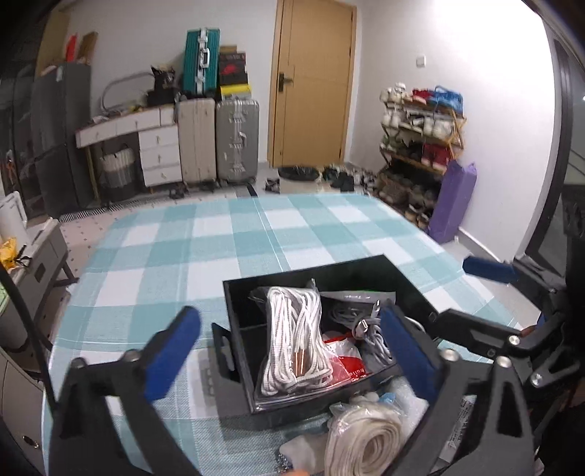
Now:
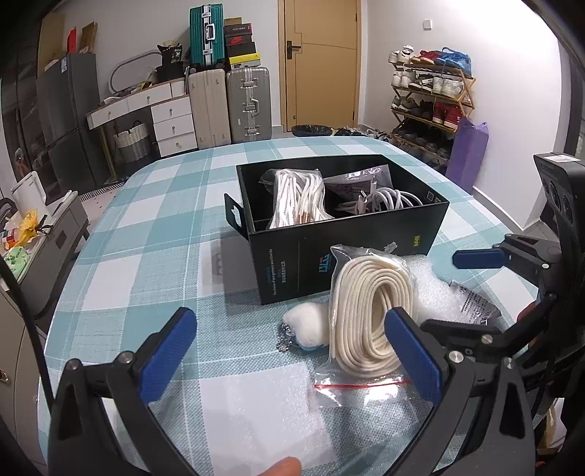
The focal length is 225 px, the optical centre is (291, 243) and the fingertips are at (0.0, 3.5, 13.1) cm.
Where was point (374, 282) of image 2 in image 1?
[368, 436]
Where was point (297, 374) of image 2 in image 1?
out of view
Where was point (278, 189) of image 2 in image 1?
[272, 319]
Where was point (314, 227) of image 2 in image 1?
[313, 398]
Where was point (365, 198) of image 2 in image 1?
[365, 327]
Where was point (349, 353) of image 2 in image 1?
out of view
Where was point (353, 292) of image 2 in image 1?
[347, 446]
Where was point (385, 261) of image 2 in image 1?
[379, 417]
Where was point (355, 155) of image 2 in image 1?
[355, 257]
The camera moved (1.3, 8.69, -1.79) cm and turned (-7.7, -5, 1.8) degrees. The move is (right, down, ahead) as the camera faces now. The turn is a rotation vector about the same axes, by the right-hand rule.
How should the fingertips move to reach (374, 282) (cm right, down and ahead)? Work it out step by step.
Match in image 1: (368, 436)
Lens distortion: too large to triangulate
Depth by eye ≈ 13.0 cm
Right of the camera ≈ 5.1 cm
Down from the camera ≈ 2.4 cm
Offset = (right, down, depth) - fingertips = (5.1, 2.4, 13.0) - (0.0, 3.5, 13.1) = (5.1, -1.1, -0.1) cm
If I closed now, would that point be between the fingertips? no
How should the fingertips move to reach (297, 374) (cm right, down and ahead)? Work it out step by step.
Match in image 1: out of view, so can't triangulate
Depth by eye ≈ 13.3 cm
Right of the camera ≈ 0.4 cm
Down from the camera ≈ 8.8 cm
Offset = (right, down, depth) - fingertips = (0.4, 8.8, 13.3) - (0.0, 3.5, 13.1) = (0.4, 5.3, 0.2) cm
If I closed now, would that point be between the fingertips? no
